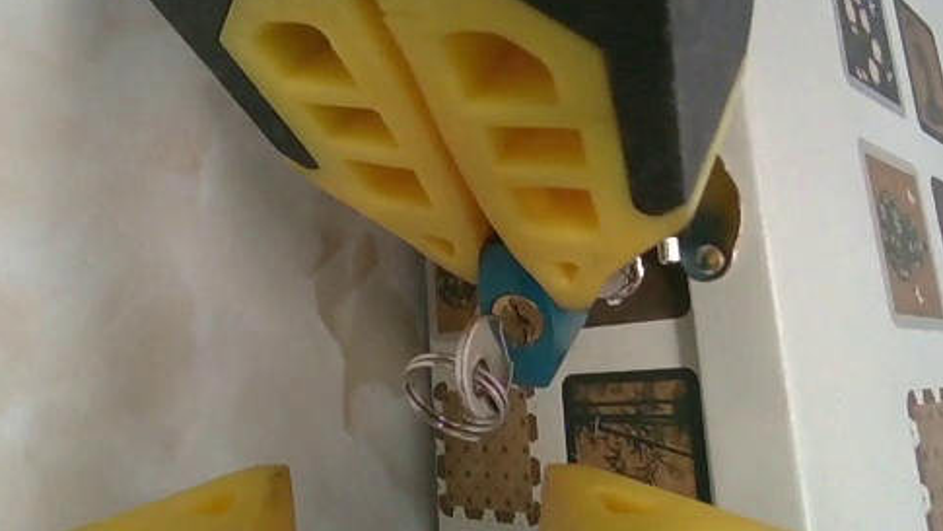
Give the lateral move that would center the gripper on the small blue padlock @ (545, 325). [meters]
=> right 0.017m
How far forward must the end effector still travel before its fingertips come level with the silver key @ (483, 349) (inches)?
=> ~0.9in
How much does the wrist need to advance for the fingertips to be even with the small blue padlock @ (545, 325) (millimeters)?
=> ~19mm
